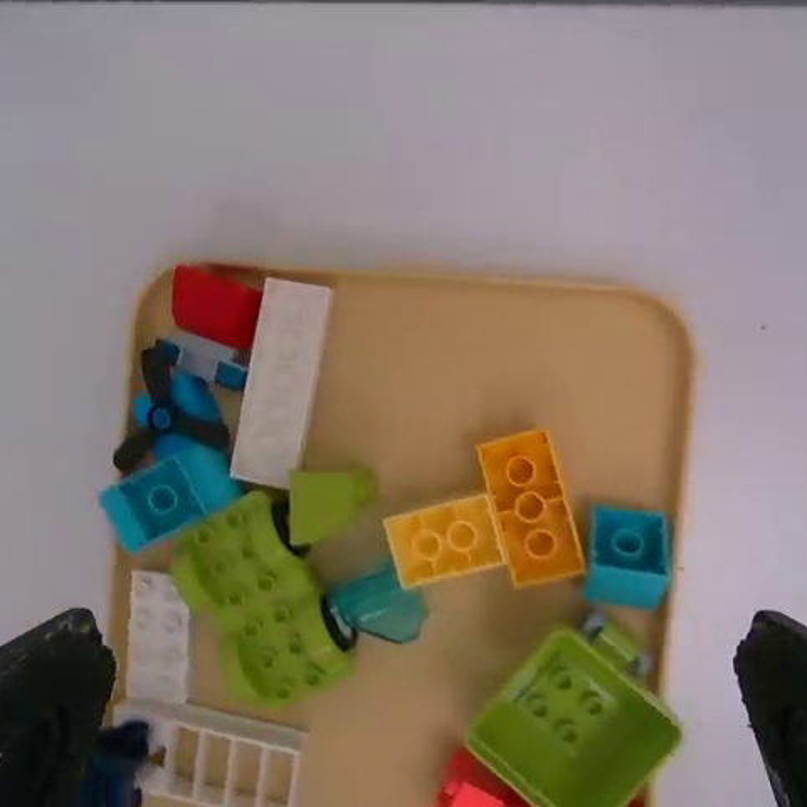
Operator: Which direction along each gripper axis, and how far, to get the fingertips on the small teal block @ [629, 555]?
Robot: You'd move 9.1 centimetres to the right, 10.7 centimetres down and 15.4 centimetres forward.
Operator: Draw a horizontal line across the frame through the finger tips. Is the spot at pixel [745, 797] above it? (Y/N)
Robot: N.
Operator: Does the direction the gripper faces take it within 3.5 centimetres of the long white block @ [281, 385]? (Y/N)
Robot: N
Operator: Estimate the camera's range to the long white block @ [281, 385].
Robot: About 31.2 centimetres.
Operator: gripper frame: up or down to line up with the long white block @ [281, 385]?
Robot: Go down.
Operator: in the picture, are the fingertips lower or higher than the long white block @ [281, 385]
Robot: The fingertips are lower in the picture.
